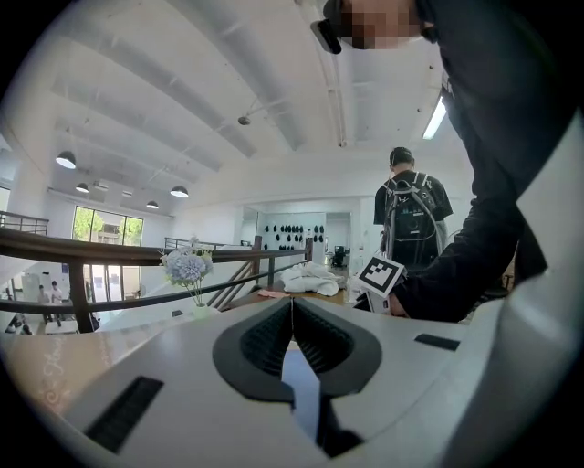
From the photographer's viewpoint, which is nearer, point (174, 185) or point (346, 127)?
point (346, 127)

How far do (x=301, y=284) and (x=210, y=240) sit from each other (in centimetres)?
438.1

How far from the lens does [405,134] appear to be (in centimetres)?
209.6

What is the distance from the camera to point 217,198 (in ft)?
13.73

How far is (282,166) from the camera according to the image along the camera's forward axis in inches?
135.69

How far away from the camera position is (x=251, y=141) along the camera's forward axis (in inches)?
126.97

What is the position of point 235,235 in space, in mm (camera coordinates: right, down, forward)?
(-1740, 123, 4215)

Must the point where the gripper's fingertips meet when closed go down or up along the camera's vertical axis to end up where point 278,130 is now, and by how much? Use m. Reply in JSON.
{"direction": "up", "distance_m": 2.180}

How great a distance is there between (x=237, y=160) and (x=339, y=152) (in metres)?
3.09

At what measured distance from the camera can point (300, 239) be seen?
16.736 feet

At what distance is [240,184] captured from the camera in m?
3.89

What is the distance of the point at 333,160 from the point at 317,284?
2972 mm

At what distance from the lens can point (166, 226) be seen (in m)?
5.03

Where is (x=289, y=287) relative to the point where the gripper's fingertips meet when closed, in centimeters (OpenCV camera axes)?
(-1.6, 36.0, 86.7)

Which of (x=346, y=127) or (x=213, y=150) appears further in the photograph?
(x=213, y=150)

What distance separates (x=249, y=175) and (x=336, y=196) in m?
2.54

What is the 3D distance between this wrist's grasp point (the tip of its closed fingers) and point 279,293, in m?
0.89

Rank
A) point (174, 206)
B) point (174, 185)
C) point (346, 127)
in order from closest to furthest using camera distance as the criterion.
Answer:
point (346, 127)
point (174, 185)
point (174, 206)

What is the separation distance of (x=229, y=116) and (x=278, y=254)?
3143 mm

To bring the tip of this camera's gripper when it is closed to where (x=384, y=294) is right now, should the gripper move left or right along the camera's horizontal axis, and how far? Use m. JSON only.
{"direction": "right", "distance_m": 0.134}

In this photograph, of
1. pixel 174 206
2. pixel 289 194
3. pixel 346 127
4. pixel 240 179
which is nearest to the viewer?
pixel 346 127

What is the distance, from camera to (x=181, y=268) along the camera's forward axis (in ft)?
0.84

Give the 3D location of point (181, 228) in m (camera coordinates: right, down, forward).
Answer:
(-4.690, -0.146, 5.024)

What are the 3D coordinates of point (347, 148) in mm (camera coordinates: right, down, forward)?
(1340, -1972, 2869)

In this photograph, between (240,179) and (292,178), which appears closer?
(292,178)

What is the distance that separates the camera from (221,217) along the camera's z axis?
420.8 cm

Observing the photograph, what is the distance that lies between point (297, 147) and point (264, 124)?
105.9cm
